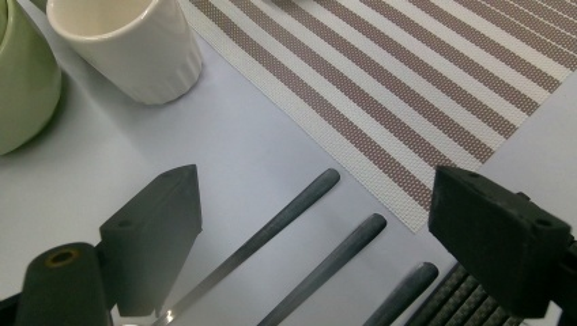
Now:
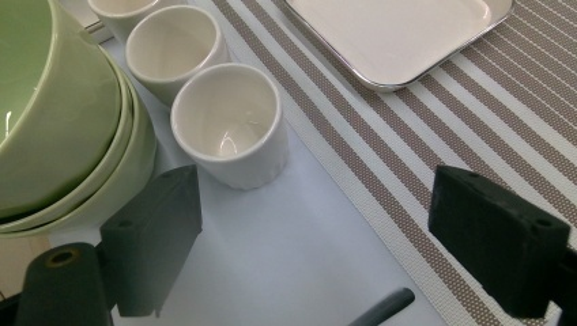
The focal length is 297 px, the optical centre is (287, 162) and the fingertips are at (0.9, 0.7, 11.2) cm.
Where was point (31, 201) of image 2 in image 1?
out of view
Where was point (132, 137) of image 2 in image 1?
[9, 28]
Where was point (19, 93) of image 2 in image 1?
out of view
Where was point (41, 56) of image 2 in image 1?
out of view
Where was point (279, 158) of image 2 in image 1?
[186, 58]
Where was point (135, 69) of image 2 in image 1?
out of view
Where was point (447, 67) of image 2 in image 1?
out of view
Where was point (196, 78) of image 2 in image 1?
out of view
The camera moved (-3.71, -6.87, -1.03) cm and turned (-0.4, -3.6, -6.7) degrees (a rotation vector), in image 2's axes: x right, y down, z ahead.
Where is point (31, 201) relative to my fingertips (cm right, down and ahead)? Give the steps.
Match in image 1: out of view, so can't triangulate
Depth by eye ≈ 13.7 cm
Right of the camera ≈ -12.0 cm
Down from the camera ≈ 1.9 cm
From the fingertips = (right, down, depth) - fingertips = (-12.0, 1.9, 13.7) - (0.9, 0.7, 11.2) = (-12.9, 1.2, 2.5) cm
Between the fingers? no
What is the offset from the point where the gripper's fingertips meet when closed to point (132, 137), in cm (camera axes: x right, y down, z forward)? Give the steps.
Match in image 1: (9, 28)
Lens distortion: small
Corrected for the turn = (9, 28) rotated by (0.4, 3.6, 6.7) degrees = (58, 4)
Shift in y = 4 - 137 = -133 px
Pixels from centre = 4 - 162 = -158 px
Depth = (focal length * move down - pixels from centre * move ahead) / shift = (297 * (-6.87) - (-158) * (-1.03)) / (-133) = (-2040.39 - 162.74) / (-133) = -2203.13 / (-133) = 16.6 cm
Right of the camera = (x - centre x) * depth / focal length = (132 - 287) * 16.6 / 297 = -8.7 cm
Down from the camera = (y - centre y) * depth / focal length = (137 - 162) * 16.6 / 297 = -1.4 cm
From the fingertips = (right, down, depth) - fingertips = (-8.7, -1.4, 16.6) - (0.9, 0.7, 11.2) = (-9.6, -2.1, 5.4) cm
Between the fingers? no
